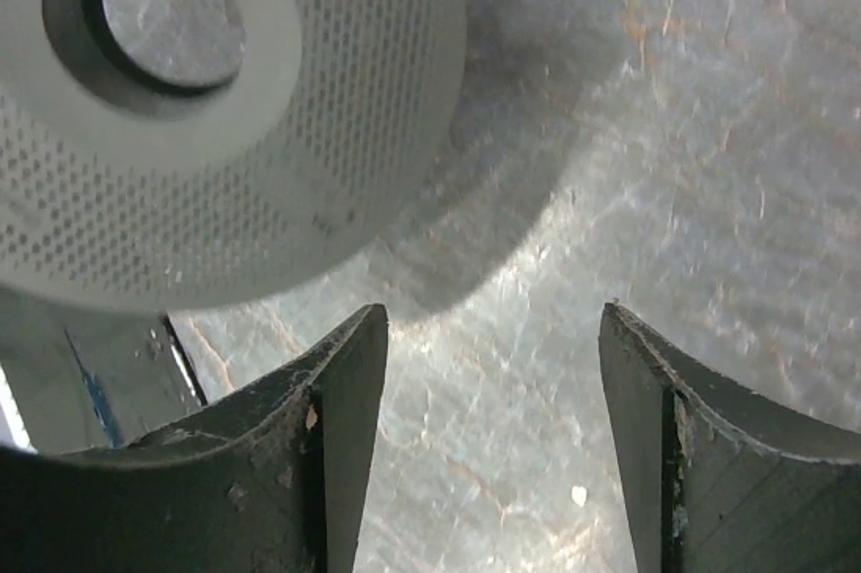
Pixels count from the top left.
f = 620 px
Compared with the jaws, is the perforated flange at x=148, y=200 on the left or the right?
Left.
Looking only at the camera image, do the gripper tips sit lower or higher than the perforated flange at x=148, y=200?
Lower.
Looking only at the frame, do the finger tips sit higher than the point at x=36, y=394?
Yes.
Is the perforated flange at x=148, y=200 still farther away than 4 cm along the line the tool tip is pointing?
Yes.
